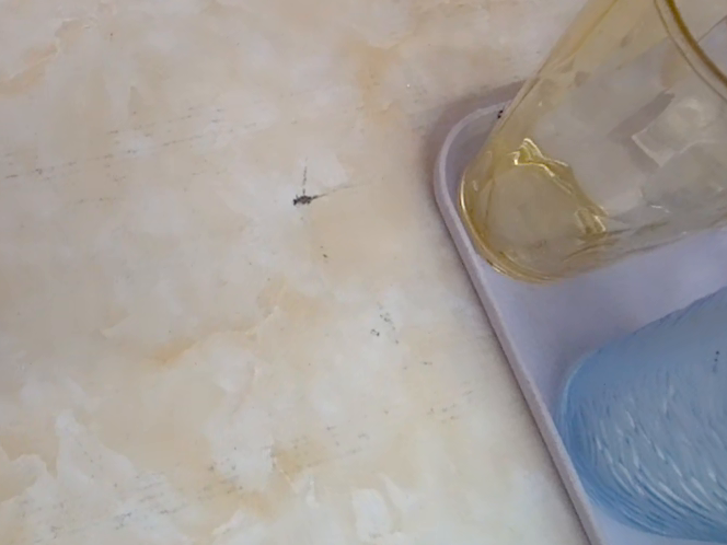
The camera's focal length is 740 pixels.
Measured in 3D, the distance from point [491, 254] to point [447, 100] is 7 centimeters.
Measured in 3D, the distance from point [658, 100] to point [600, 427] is 12 centimeters.
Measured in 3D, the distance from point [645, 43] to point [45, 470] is 22 centimeters.
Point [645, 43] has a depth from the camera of 21 centimeters.
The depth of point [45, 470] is 25 centimeters.
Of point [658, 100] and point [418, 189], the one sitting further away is point [418, 189].
